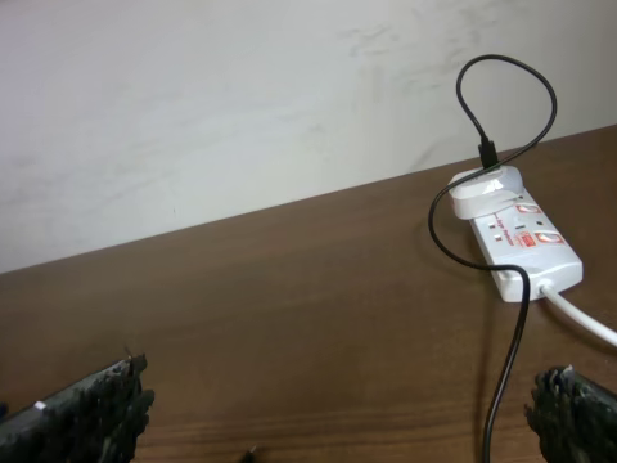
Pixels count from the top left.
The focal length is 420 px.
In this image, the depth of the spot at <139, 268> is roughly 623 millimetres.
Of the spot at <572, 395> and the spot at <309, 377>, the lower depth value goes to the spot at <572, 395>.
In camera coordinates, the spot at <411, 320> has a depth of 347 millimetres.
The camera's distance to the spot at <153, 156> comes out to 643 millimetres.
From the viewpoint of this photo, the spot at <611, 293> is 299 millimetres away.
The spot at <354, 356> lies at roughly 336 millimetres from the camera.
As the crow flies, the spot at <611, 293> to the spot at <309, 377> is 243 millimetres.
